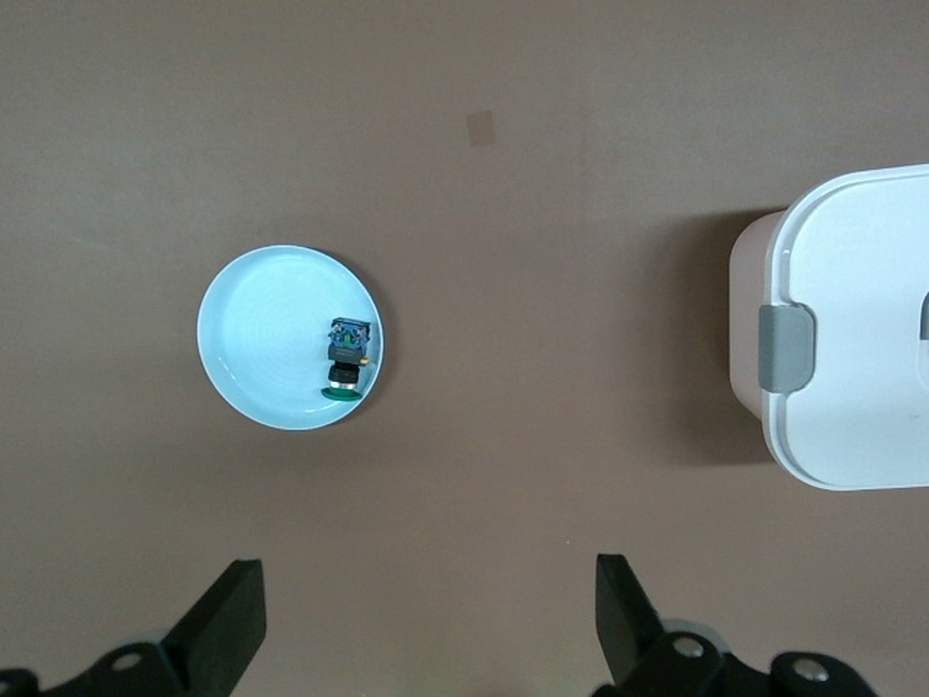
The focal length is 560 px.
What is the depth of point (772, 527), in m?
0.60
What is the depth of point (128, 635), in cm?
64.9
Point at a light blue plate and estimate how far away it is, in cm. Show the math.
Location: (269, 308)
Opposite edges: (198, 337), (382, 337)
Apparent size = 382 - 198 = 184 px
True size ~ 18.6 cm
Depth = focal length * true size / apparent size = 560 * 18.6 / 184 = 56.6 cm
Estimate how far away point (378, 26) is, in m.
0.51
